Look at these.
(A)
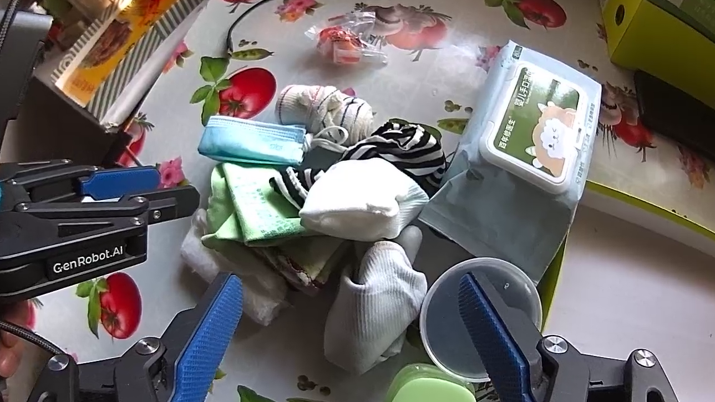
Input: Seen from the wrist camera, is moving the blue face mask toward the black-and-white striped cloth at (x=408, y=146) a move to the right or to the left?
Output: right
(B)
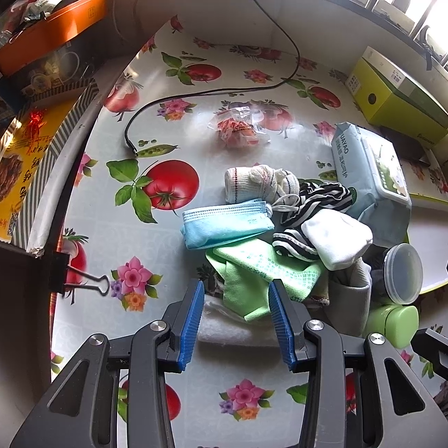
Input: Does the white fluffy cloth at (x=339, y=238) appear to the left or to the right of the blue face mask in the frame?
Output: right
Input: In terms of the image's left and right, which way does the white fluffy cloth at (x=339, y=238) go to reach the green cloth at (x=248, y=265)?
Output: left
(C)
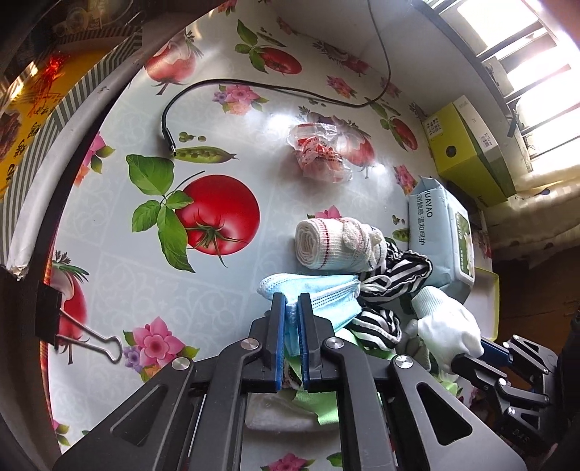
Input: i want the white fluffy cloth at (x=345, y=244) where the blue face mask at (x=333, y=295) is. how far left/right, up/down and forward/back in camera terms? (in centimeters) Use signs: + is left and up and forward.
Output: (1.1, -3.5, -1.3)
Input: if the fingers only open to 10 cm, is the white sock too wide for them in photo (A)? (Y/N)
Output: N
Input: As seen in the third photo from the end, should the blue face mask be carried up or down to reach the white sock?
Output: down
